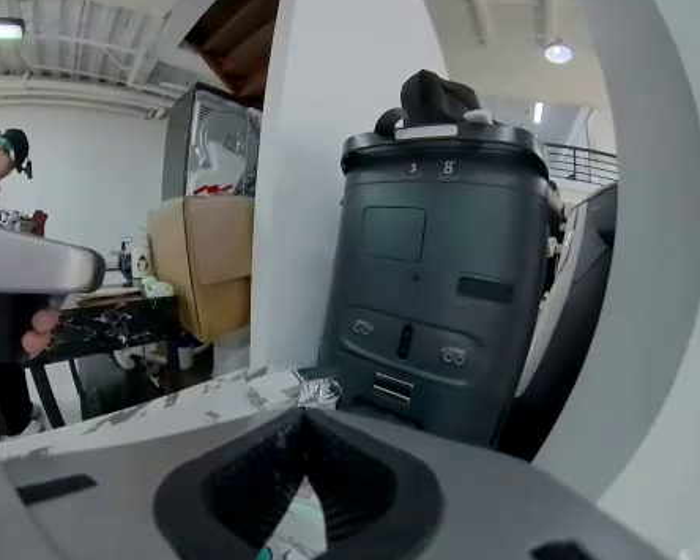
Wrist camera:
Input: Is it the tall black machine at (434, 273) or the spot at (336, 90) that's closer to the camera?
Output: The tall black machine at (434, 273)
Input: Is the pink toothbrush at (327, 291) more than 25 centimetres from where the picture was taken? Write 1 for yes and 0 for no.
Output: No pink toothbrush in view
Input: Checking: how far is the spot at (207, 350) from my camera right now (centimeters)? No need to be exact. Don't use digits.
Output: One hundred twenty-three centimetres
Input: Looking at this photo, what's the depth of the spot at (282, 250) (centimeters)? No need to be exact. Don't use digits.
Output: Seventy-one centimetres
